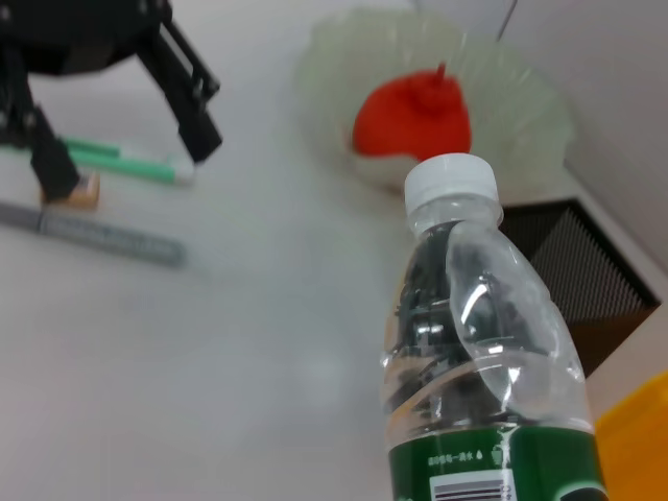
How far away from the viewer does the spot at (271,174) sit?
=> around 45.6 cm
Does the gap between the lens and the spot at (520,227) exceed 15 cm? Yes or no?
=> yes
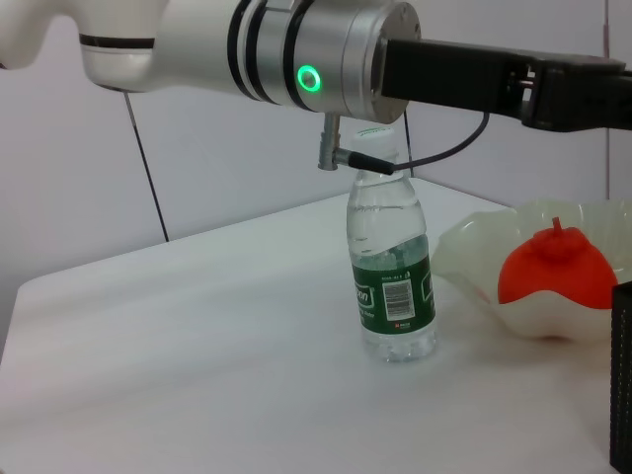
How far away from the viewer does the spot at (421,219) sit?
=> around 43.7 cm
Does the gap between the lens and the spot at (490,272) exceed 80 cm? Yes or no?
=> no
